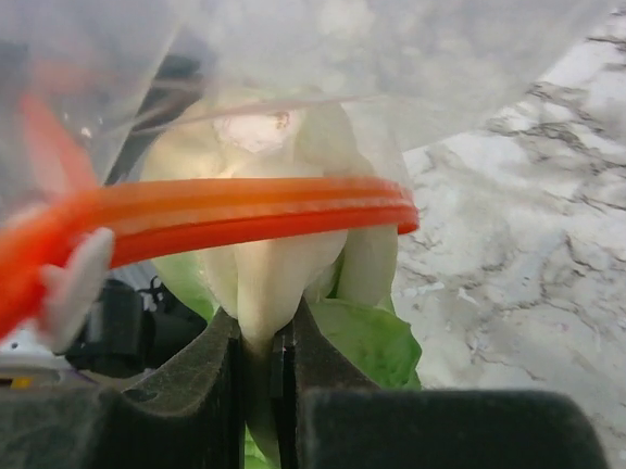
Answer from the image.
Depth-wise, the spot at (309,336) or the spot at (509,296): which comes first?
the spot at (309,336)
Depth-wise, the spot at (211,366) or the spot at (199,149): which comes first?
the spot at (211,366)
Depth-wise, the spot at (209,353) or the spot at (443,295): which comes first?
the spot at (209,353)
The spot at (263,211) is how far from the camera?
10.3 cm
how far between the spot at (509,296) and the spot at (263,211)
27.3 cm
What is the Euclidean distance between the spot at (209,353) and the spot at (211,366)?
0.7 cm
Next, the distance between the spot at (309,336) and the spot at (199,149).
5.3 cm
